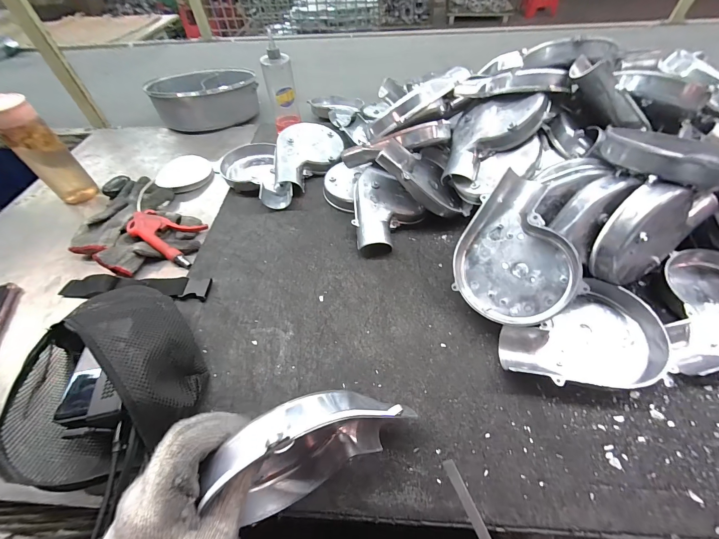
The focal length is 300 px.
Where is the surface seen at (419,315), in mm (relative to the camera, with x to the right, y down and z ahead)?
(88, 67, 445)

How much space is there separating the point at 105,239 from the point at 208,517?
547 mm

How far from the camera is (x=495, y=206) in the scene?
43.7 cm

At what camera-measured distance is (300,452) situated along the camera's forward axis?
312mm

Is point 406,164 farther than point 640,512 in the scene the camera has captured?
Yes

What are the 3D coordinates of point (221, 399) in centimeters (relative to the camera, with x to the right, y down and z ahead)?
(-17.5, 16.5, 38.6)

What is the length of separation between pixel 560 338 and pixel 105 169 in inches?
39.45

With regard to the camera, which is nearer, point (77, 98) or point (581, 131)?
point (581, 131)

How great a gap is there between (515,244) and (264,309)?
0.378 m

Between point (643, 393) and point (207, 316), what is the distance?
0.588 m

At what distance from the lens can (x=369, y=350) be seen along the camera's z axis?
0.416m

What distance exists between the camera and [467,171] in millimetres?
529

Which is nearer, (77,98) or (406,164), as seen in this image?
(406,164)

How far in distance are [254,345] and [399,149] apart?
1.277 feet

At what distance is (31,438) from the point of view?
353 millimetres

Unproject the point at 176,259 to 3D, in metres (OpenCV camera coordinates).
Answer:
(-0.314, -0.017, 0.520)

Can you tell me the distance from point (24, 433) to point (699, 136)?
98.1 centimetres

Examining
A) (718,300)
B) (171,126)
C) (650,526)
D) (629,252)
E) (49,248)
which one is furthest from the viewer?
(171,126)

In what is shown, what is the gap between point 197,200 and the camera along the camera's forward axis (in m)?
0.670

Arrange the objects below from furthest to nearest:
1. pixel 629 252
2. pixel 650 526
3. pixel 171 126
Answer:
pixel 171 126, pixel 629 252, pixel 650 526

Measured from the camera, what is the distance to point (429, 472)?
32.7cm

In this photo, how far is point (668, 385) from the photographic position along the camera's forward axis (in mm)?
371

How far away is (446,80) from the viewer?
51.0 cm
